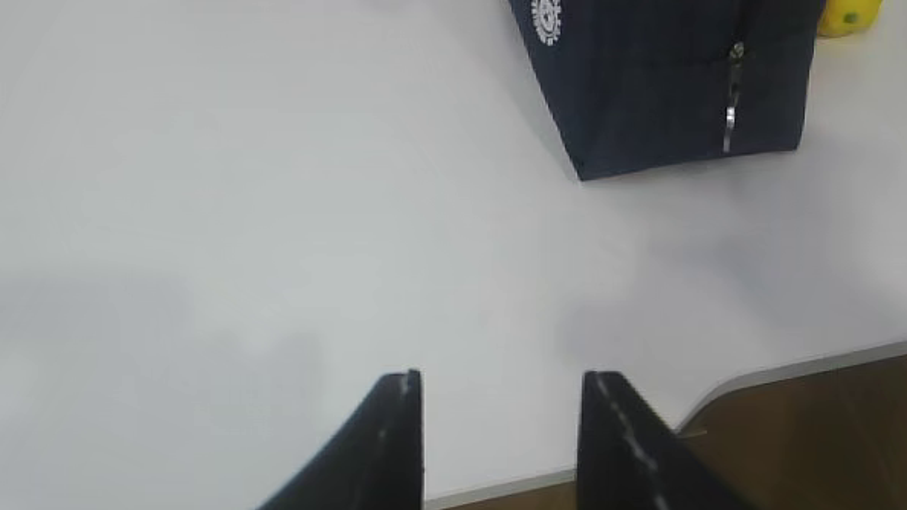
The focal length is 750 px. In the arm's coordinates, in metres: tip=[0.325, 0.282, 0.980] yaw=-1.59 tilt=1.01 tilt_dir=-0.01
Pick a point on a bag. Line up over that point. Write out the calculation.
Bag: pixel (671, 11)
Where the gripper would land: below the image
Gap right in the image ≈ 0.072 m
Gap up in the image ≈ 0.223 m
Image right, in the arm's axes = (cos(yaw), sin(yaw)) = (cos(-1.59), sin(-1.59)) = (-0.019, -1.000)
Image up, in the arm's axes = (-sin(yaw), cos(yaw)) = (1.000, -0.019)
Move = gap right × image right + gap up × image up = 0.072 × (-0.019, -1.000) + 0.223 × (1.000, -0.019) = (0.222, -0.076) m
New position = tip + move = (0.325, 0.282) + (0.222, -0.076) = (0.547, 0.206) m
Distance to move = √(0.222² + (-0.076)²) = 0.235 m
Already lined up (within 0.02 m)? 0.235 ≥ 0.02, so no
